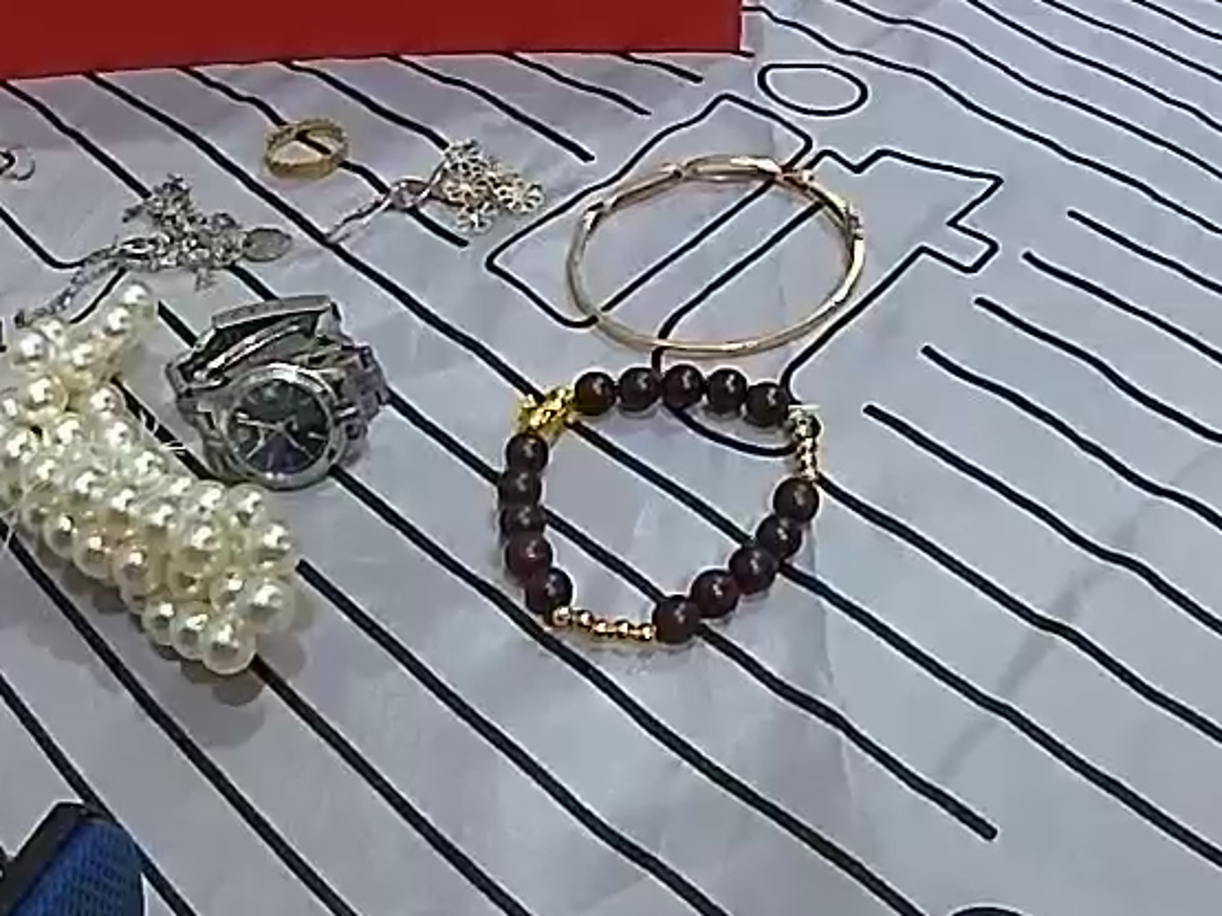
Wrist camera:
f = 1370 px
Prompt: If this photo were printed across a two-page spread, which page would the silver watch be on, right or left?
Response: left

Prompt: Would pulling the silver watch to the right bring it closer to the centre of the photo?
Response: yes

